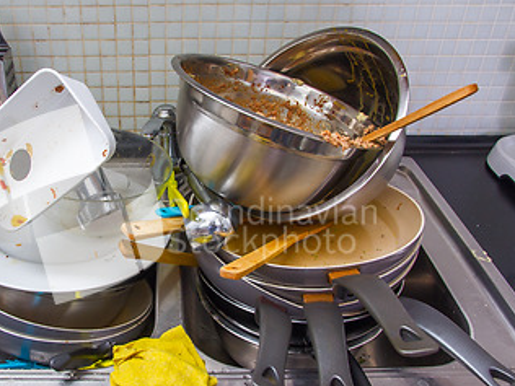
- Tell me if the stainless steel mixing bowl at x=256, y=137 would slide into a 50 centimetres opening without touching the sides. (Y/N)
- Y
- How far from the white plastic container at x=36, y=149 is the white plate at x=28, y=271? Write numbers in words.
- sixteen centimetres
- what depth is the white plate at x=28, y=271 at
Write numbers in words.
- eighty-eight centimetres
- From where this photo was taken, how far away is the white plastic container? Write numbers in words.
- eighty-seven centimetres
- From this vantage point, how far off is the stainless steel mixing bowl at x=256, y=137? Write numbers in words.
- seventy-nine centimetres
